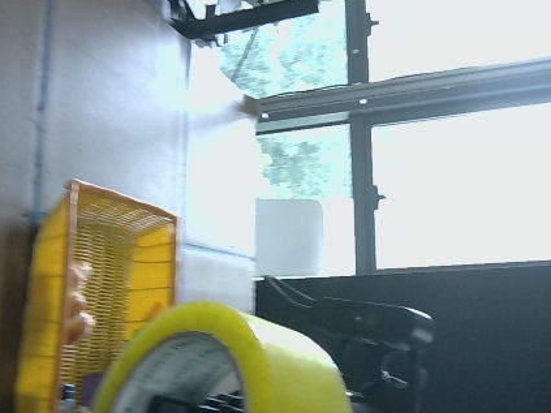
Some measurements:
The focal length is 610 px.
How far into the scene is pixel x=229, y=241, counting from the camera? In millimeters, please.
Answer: 1351
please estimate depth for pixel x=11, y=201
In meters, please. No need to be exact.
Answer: 0.69
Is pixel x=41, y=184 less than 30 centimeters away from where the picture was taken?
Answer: No
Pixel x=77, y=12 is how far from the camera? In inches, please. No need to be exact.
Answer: 34
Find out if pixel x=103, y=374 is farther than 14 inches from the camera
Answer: Yes
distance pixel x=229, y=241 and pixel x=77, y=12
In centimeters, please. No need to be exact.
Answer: 63
